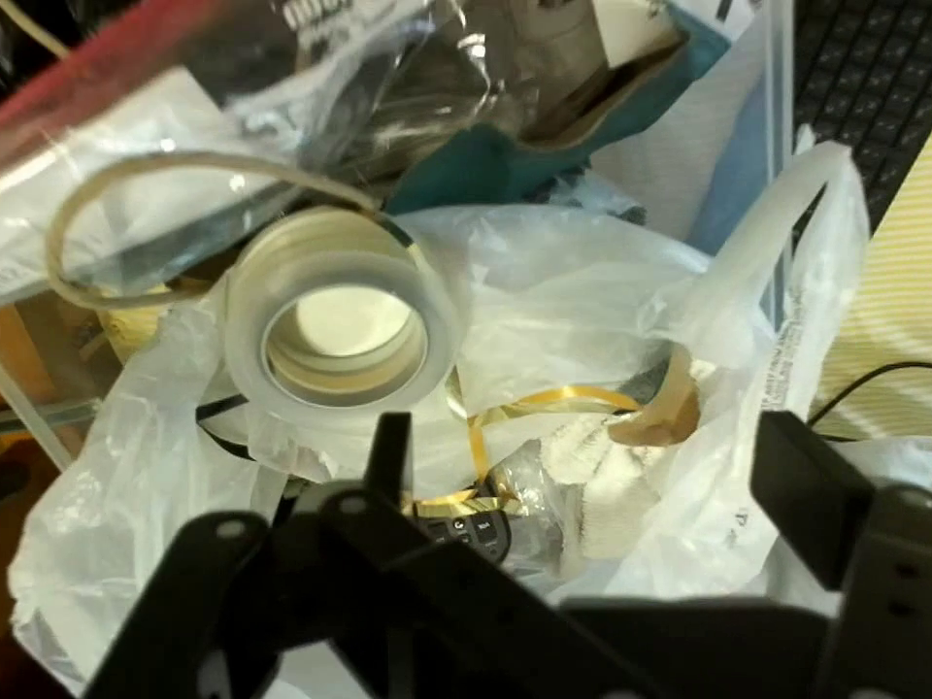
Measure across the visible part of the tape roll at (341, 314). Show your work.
Physical size ≈ 7.5 cm
Opposite edges: (329, 208), (351, 417)
Size in the image = sqrt((351 - 329)^2 + (417 - 208)^2) = 210 px
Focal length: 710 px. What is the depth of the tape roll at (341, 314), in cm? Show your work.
Distance from the camera = focal length * physical size / size in the image = 710 * 7.5 / 210 = 25.4 cm
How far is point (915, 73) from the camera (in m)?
0.497
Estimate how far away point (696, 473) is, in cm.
31.6
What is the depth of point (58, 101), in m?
0.161
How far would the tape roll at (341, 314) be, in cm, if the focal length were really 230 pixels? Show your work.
Distance from the camera = focal length * physical size / size in the image = 230 * 7.5 / 210 = 8.2 cm
